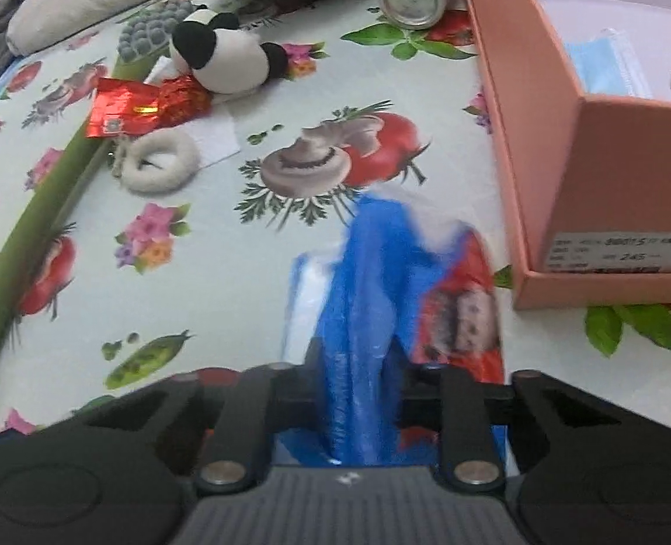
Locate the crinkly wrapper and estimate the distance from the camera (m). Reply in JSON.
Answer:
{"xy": [141, 108], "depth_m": 0.306}

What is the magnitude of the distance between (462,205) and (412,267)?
0.077 meters

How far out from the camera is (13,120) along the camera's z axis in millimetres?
397

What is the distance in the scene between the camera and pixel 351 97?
11.57 inches

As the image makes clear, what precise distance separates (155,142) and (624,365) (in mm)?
327

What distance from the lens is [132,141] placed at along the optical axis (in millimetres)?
297

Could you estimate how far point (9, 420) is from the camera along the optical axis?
0.212 meters

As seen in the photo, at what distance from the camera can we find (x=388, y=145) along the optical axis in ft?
0.860

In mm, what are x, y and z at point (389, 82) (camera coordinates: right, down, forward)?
(39, -140, 296)

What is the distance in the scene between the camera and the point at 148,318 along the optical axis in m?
0.231

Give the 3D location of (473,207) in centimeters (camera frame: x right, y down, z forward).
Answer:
(7.5, -3.5, 22.5)

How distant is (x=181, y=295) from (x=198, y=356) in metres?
0.041

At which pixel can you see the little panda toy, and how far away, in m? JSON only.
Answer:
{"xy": [228, 58], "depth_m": 0.273}

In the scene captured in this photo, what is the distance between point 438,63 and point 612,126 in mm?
238

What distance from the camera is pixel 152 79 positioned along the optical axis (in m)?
0.319

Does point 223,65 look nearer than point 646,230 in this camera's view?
No

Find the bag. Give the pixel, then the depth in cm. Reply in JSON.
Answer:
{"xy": [362, 304], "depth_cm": 15.3}

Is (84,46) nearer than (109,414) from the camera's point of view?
No

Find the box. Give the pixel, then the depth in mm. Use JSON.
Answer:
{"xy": [637, 187], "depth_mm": 111}

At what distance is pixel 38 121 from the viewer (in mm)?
384

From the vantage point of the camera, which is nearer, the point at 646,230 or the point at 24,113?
the point at 646,230
